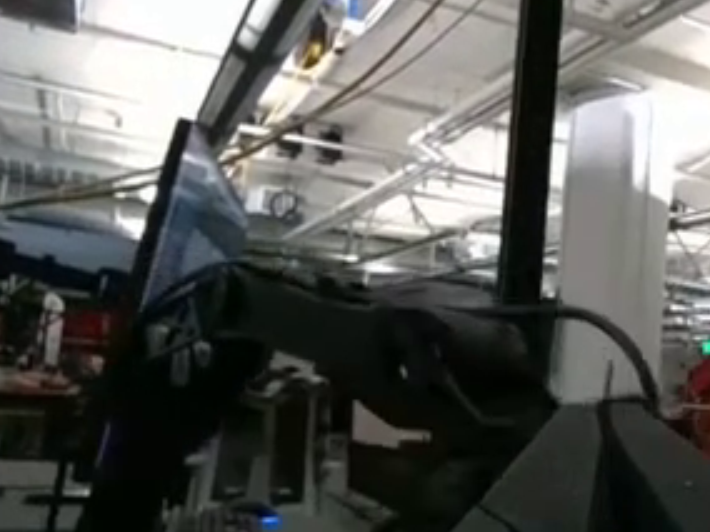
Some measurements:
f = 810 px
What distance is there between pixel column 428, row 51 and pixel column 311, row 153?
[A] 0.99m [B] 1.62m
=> B
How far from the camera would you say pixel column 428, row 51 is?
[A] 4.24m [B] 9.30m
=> A
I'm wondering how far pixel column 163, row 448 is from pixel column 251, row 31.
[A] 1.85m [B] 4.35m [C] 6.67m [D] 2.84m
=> D
